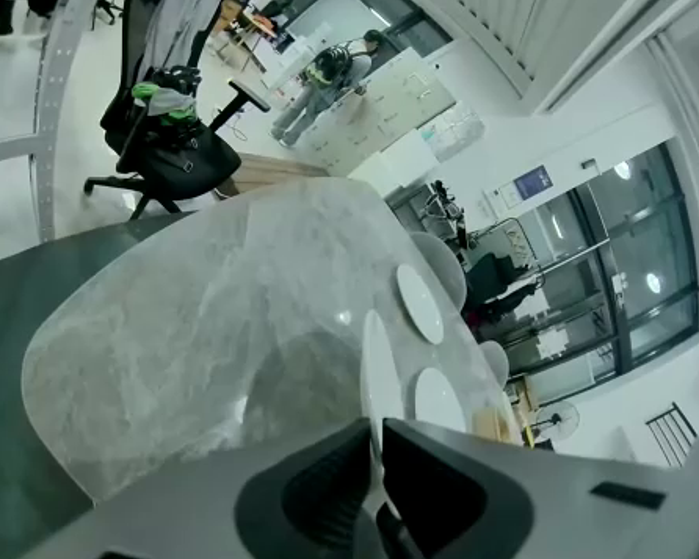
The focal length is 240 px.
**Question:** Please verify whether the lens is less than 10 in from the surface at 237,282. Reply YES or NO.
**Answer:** YES.

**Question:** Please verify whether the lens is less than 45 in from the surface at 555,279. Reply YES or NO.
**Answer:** NO.

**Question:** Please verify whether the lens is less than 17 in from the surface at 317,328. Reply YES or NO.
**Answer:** YES.

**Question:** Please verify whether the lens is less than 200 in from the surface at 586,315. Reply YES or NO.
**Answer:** YES.

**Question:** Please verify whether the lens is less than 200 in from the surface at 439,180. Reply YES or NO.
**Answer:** YES.

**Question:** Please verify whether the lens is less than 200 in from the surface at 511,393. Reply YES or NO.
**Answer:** YES.

